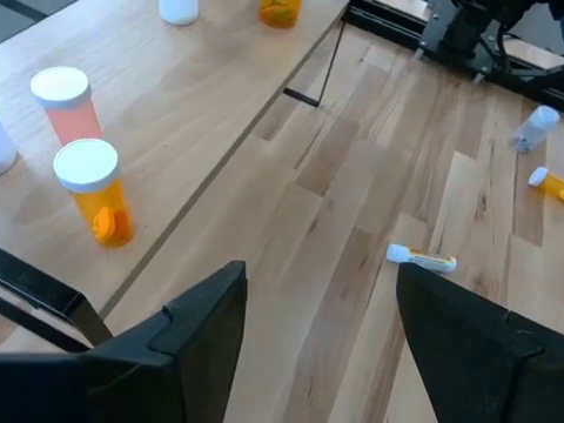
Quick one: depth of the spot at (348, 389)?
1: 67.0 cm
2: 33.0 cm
2: 33.0 cm
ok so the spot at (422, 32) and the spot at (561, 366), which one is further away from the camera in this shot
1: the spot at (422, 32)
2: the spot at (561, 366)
1: the spot at (422, 32)
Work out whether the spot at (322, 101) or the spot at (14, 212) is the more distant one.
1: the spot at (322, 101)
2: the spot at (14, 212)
1: the spot at (322, 101)
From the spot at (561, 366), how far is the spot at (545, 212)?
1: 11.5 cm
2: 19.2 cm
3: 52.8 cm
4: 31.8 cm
3: 52.8 cm
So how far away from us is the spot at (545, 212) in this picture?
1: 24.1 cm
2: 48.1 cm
2: 48.1 cm
